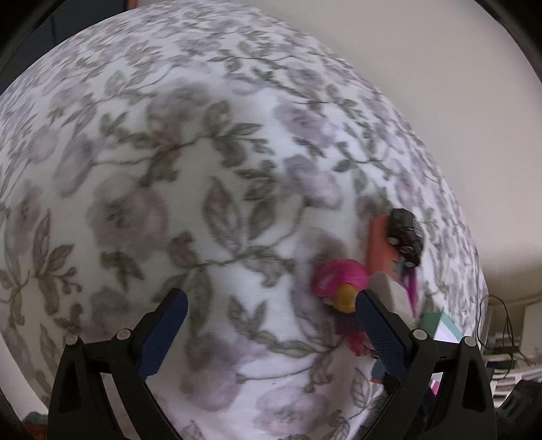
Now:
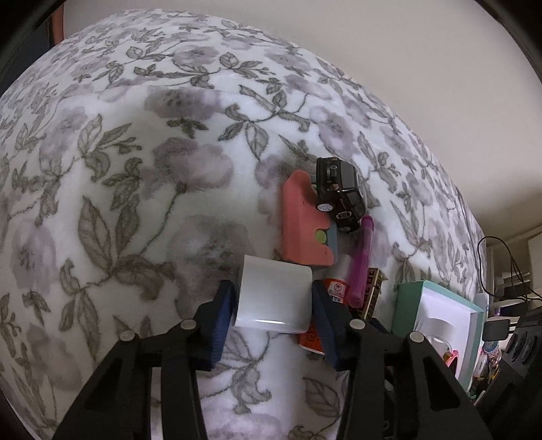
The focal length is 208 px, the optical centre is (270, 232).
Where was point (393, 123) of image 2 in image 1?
[441, 182]
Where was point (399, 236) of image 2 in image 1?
[430, 276]
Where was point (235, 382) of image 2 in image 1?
[315, 364]
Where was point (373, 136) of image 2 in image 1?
[426, 193]
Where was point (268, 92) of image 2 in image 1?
[363, 136]
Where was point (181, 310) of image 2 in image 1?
[295, 300]
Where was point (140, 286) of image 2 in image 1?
[263, 274]
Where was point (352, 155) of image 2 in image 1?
[412, 206]
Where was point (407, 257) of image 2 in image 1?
[431, 294]
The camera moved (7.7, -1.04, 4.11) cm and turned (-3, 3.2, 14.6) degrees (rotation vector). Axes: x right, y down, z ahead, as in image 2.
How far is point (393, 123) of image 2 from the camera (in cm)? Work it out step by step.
In image 1: (441, 182)
Lens distortion: too large to triangulate
Depth by eye ≈ 27.5 cm
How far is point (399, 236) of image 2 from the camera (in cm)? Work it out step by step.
In image 1: (430, 276)
Lens distortion: too large to triangulate
Depth by eye ≈ 19.4 cm
